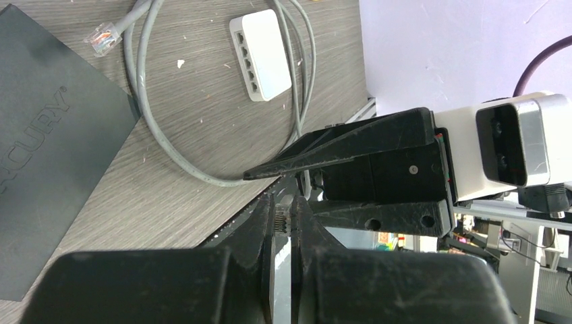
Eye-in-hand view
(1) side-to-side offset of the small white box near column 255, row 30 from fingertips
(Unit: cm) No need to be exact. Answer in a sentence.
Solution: I need to move sideways to line up with the small white box near column 255, row 30, and the move is 3 cm to the left.
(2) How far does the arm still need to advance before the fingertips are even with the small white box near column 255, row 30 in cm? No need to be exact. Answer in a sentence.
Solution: In the pointing direction, the distance still to close between the jaws and the small white box near column 255, row 30 is 26 cm.
